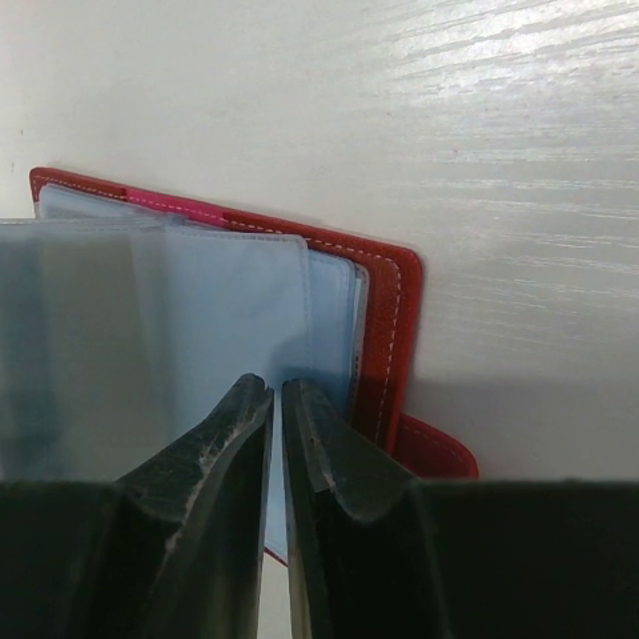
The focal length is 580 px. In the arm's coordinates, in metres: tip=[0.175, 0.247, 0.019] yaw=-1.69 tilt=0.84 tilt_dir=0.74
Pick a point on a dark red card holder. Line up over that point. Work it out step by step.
Dark red card holder: pixel (430, 453)
Spot straight below the gripper: (312, 368)
Gap right in the picture ≈ 0.038 m
Gap up in the picture ≈ -0.010 m
Picture right, in the arm's axes = (cos(yaw), sin(yaw)) = (cos(-1.69), sin(-1.69)) = (-0.119, -0.993)
Picture up, in the arm's axes = (-sin(yaw), cos(yaw)) = (0.993, -0.119)
Move = gap right * picture right + gap up * picture up = 0.038 * (-0.119, -0.993) + (-0.010) * (0.993, -0.119) = (-0.014, -0.037) m
Goal = tip + move = (0.175, 0.247) + (-0.014, -0.037) = (0.161, 0.210) m
Distance to move = sqrt((-0.014)^2 + (-0.037)^2) = 0.040 m
Lined up already (within 0.02 m)? 0.040 >= 0.02, so no
